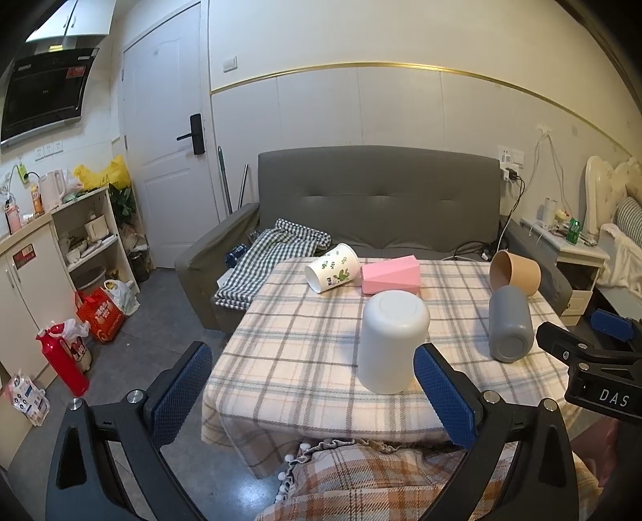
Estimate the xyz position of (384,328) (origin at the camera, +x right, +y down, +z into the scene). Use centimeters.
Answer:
(6.5, 4.9, 21.4)

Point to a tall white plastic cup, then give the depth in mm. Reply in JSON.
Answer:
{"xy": [391, 341], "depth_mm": 212}

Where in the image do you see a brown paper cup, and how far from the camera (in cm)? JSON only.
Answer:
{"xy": [516, 273], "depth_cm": 32.6}

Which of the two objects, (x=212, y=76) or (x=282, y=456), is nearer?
(x=282, y=456)

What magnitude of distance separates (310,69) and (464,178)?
88.1cm

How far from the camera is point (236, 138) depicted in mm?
1144

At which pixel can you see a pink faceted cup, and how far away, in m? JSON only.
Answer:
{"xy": [391, 275], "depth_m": 0.390}

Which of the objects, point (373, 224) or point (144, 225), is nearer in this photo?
point (373, 224)

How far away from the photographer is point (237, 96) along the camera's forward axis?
3.343 feet

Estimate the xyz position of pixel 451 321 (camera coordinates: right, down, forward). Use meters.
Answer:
(0.221, 0.074, 0.342)

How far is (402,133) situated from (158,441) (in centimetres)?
123.4

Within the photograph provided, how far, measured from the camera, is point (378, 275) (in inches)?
15.51

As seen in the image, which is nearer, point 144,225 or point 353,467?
point 353,467

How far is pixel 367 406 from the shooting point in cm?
23.6

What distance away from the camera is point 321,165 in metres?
1.032

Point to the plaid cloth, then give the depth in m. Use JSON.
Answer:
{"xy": [293, 361], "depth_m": 0.306}

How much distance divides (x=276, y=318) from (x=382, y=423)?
23.0cm

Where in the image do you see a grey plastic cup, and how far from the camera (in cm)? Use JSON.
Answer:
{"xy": [510, 325], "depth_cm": 23.2}

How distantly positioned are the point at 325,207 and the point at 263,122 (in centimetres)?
56.8

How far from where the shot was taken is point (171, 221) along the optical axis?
1.529 m

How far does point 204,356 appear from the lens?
0.309 feet

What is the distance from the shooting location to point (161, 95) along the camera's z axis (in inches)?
41.87
